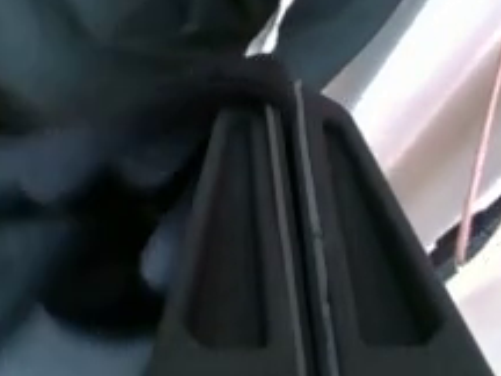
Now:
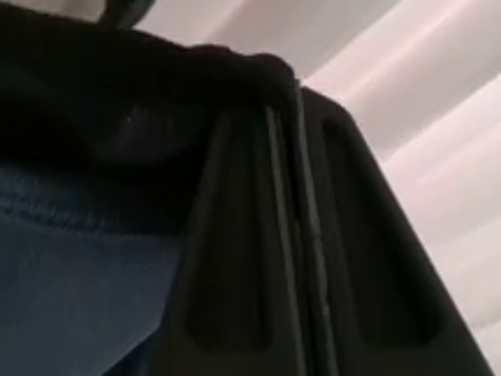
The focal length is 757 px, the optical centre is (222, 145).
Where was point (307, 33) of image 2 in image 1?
out of view
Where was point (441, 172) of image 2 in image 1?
out of view
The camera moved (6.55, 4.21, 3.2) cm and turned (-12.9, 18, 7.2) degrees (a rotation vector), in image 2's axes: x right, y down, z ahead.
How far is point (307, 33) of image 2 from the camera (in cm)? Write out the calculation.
Same point in image 1: out of view, so can't triangulate
Depth by eye ≈ 89.1 cm
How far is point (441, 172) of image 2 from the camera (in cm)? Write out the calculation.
Same point in image 1: out of view, so can't triangulate
Depth by eye ≈ 101.8 cm
